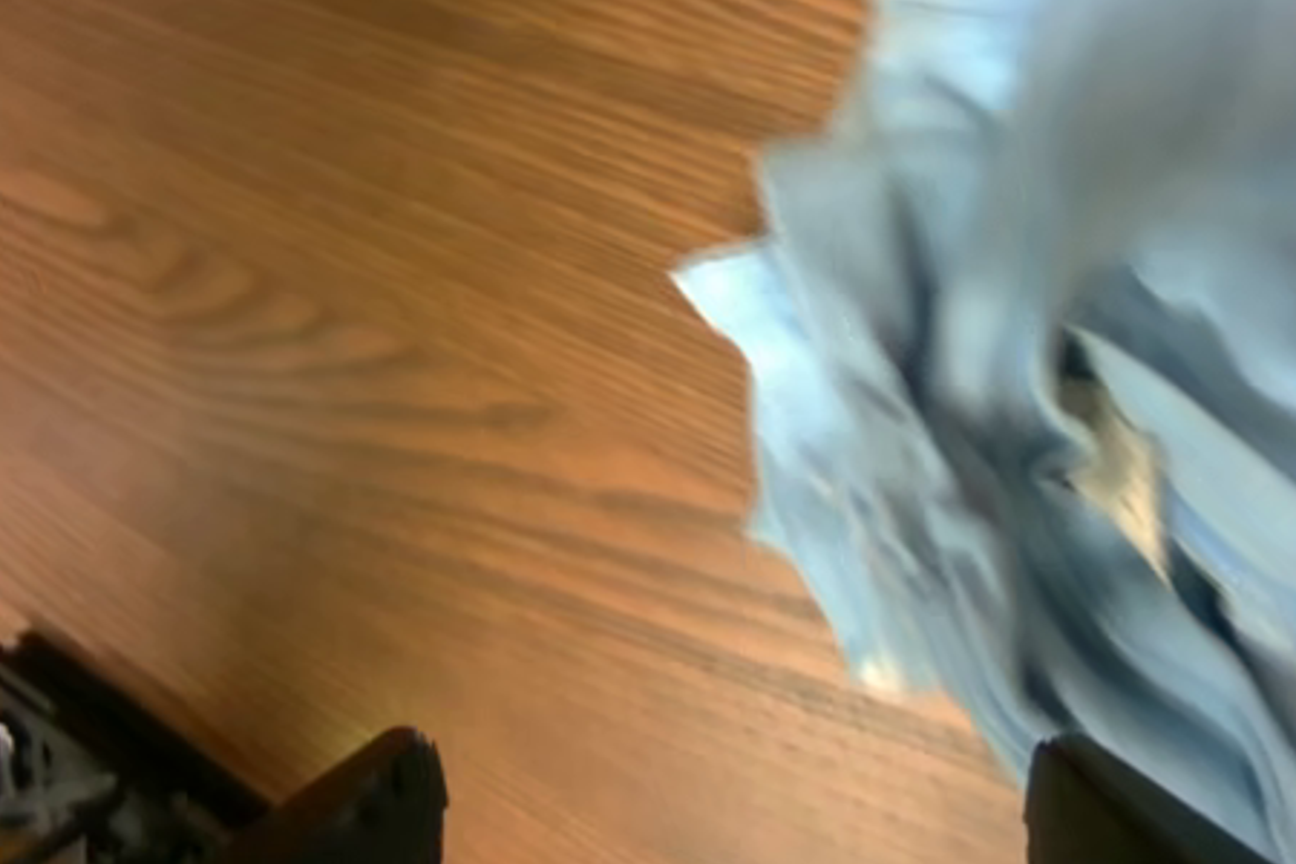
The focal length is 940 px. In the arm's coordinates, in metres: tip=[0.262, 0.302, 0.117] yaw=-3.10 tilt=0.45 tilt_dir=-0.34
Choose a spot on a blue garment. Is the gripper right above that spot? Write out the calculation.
Blue garment: pixel (1222, 182)
Going straight down, the gripper lands at: (921, 530)
Gap right in the picture ≈ 0.041 m
Gap up in the picture ≈ 0.059 m
Picture right, in the arm's axes = (cos(yaw), sin(yaw)) = (cos(-3.10), sin(-3.10)) = (-0.999, -0.042)
Picture up, in the arm's axes = (-sin(yaw), cos(yaw)) = (0.042, -0.999)
Move = gap right * picture right + gap up * picture up = 0.041 * (-0.999, -0.042) + 0.059 * (0.042, -0.999) = (-0.038, -0.061) m
Goal = tip + move = (0.262, 0.302) + (-0.038, -0.061) = (0.224, 0.241) m
Length of the move = sqrt((-0.038)^2 + (-0.061)^2) = 0.072 m
Lined up (within 0.02 m)? 0.072 >= 0.02, so no
